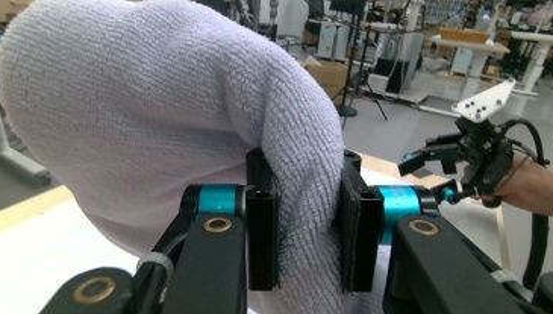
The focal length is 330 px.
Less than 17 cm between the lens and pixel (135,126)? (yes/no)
yes
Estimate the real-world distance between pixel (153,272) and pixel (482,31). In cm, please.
I'd say 369.1 cm.
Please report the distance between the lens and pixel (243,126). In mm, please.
92 mm from the camera.
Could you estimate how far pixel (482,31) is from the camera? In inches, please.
It's 118.6 in away.
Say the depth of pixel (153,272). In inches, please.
Pixel (153,272) sits about 2.4 in away.
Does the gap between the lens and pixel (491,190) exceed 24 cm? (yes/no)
yes
